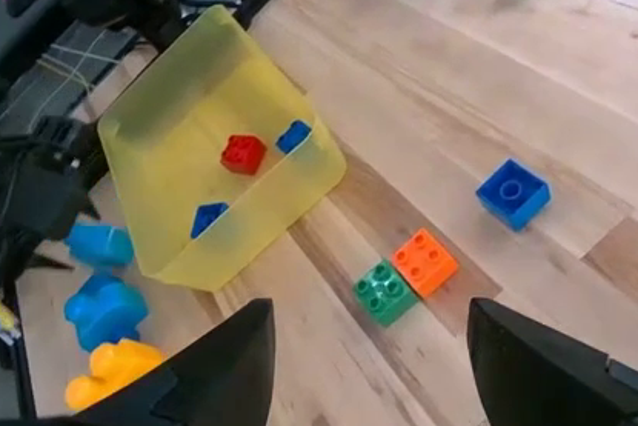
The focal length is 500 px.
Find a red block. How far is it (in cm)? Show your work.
Position in the image: (245, 153)
Opposite edges: (235, 171), (253, 135)
Apparent size = √((253 - 235)² + (171 - 135)²) = 40 px
Real size ≈ 3.8 cm
Depth = focal length · real size / apparent size = 500 · 3.8 / 40 = 47.5 cm
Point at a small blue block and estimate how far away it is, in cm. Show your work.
Position in the image: (514, 193)
Opposite edges: (493, 173), (535, 214)
Apparent size = √((535 - 493)² + (214 - 173)²) = 59 px
Real size ≈ 3.7 cm
Depth = focal length · real size / apparent size = 500 · 3.7 / 59 = 31.4 cm
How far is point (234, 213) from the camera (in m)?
0.39
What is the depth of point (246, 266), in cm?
43.4
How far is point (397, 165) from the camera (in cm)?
39.9
